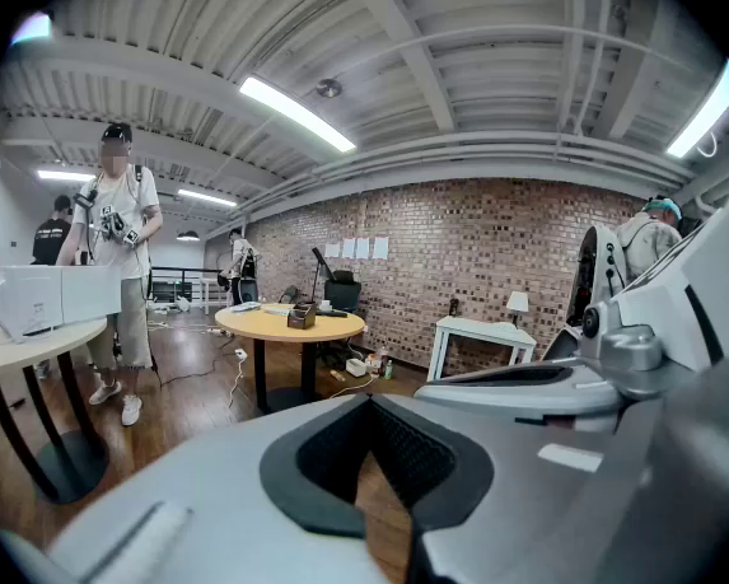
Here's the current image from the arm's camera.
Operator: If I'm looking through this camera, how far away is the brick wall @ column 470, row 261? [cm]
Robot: 195.9
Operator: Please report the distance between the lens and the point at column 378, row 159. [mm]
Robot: 2191
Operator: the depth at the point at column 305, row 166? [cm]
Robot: 307.4
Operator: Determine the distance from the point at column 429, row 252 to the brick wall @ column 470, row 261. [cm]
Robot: 48.7
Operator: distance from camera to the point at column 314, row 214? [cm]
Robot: 333.6
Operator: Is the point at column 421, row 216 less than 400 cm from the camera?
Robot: yes
